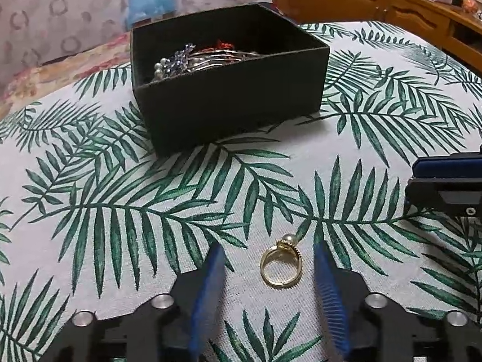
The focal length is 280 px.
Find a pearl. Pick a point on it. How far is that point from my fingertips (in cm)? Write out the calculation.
Where the fingertips would meet: at (269, 251), depth ≈ 13.1 cm
Pearl: at (280, 268), depth ≈ 13.2 cm
Forward = object depth − fingertip depth = 13.2 − 13.1 = 0.1 cm
Right of the fingertips ≈ 0.6 cm
Down from the fingertips ≈ 0.9 cm
Straight-line distance = √(forward² + right² + down²) = √(0.1² + 0.6² + 0.9²) = 1.1 cm
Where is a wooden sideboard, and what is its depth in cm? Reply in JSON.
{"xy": [405, 8], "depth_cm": 103.3}
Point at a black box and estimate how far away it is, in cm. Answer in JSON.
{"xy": [226, 76], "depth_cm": 15.2}
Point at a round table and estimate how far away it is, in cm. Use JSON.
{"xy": [46, 234], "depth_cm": 13.4}
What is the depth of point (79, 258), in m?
0.127
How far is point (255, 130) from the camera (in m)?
0.197
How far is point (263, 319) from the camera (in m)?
0.115
